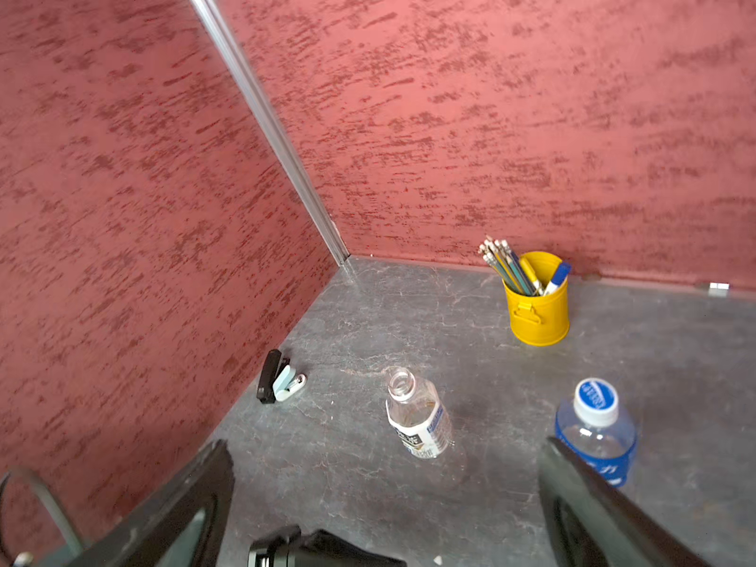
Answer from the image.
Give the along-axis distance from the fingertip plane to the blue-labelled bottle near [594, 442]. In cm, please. 12.5
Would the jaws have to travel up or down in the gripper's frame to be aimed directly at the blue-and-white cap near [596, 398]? down
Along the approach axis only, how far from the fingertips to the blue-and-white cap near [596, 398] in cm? 13.1
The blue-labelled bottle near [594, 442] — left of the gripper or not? No.
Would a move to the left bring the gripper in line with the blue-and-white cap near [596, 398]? No.
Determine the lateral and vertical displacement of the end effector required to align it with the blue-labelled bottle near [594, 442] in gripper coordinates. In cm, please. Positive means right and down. [18.4, 15.4]
